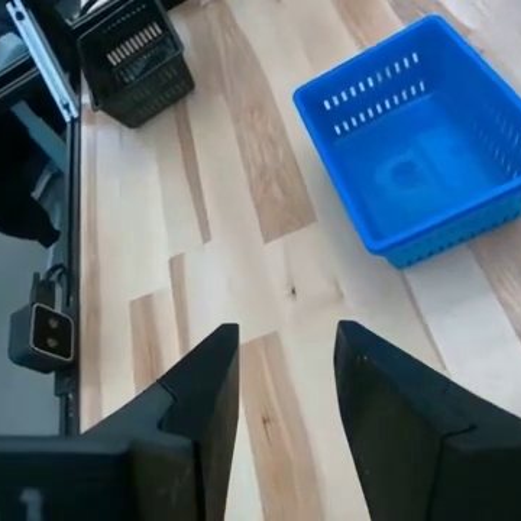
<question>After flipping this image so left swaps with right, is the blue basket @ (442, 154) on the right or left?</question>
<answer>left</answer>
<question>Within the frame, could more equal-width items be lined up side by side to the right of the blue basket @ (442, 154) than to its left?</question>
<answer>no</answer>
